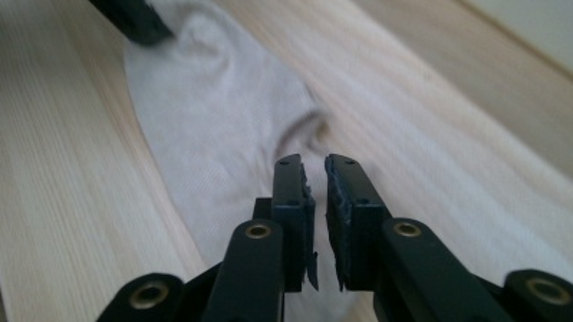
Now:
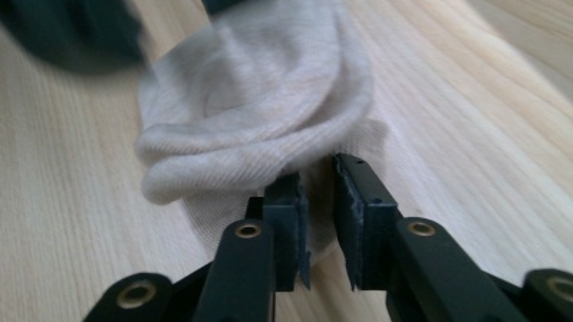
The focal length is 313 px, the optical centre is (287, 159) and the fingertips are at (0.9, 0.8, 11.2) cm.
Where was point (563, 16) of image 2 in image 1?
out of view
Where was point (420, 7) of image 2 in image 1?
[307, 4]
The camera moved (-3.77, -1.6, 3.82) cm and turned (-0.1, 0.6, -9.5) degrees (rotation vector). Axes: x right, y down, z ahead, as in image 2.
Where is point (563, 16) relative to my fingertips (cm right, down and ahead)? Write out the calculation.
Same point in image 1: out of view, so can't triangulate
Depth ≈ 14.1 cm
Right of the camera ≈ 12.6 cm
Down from the camera ≈ -6.5 cm
Offset = (right, down, depth) - fingertips = (12.6, -6.5, 14.1) - (0.9, 0.8, 11.2) = (11.7, -7.3, 2.9) cm
Between the fingers? no
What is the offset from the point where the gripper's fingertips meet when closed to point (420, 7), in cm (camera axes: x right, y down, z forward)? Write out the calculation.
Same point in image 1: (307, 4)
Lens distortion: small
Without the rotation = (307, 4) rotated by (0.1, -0.6, 9.5) degrees = (329, 9)
Parallax in x = 329 - 420 = -91 px
Pixels from centre = 329 - 287 = 42 px
Depth = (focal length × move right - pixels from centre × move ahead) / parallax = (313 × (-3.77) - 42 × 3.82) / (-91) = (-1180.01 - 160.44) / (-91) = -1340.45 / (-91) = 14.7 cm
Right of the camera = (x - centre x) × depth / focal length = (420 - 287) × 14.7 / 313 = 6.2 cm
Down from the camera = (y - centre y) × depth / focal length = (7 - 159) × 14.7 / 313 = -7.1 cm
Offset = (right, down, depth) - fingertips = (6.2, -7.1, 14.7) - (0.9, 0.8, 11.2) = (5.3, -7.9, 3.5) cm
Between the fingers? no
